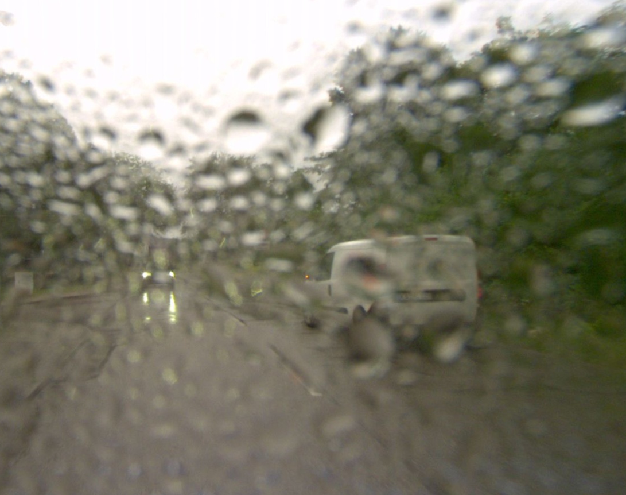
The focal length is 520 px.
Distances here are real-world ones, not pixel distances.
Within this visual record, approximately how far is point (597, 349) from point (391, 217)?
8.51m

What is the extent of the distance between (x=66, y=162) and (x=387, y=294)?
126 ft

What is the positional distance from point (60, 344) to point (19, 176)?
2673 centimetres

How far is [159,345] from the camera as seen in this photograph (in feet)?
31.3

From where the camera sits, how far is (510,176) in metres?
12.8

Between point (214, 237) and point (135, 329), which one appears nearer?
point (135, 329)

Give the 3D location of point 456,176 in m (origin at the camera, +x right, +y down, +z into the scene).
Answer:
(3.80, -2.04, 16.93)

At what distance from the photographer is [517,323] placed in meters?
10.1

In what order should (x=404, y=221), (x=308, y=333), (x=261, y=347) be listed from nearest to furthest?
(x=261, y=347) < (x=308, y=333) < (x=404, y=221)

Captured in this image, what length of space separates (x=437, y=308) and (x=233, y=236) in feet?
163

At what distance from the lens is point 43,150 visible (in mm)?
32282

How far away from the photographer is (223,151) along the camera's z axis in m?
61.3

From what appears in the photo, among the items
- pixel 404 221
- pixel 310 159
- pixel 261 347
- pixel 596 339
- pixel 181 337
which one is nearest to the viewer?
pixel 596 339

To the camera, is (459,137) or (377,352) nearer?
(377,352)

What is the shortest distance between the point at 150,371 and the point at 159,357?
1.13 m

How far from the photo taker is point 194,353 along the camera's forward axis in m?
8.48

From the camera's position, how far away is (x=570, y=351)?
28.6 feet

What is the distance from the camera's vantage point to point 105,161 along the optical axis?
43397mm

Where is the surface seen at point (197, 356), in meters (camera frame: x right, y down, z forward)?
(-1.89, 1.74, 8.14)

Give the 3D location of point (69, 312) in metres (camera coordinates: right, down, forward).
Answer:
(-7.90, 2.11, 15.53)

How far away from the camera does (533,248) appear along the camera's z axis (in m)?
10.6

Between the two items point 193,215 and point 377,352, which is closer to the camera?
point 377,352

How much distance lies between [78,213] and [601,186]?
2452cm
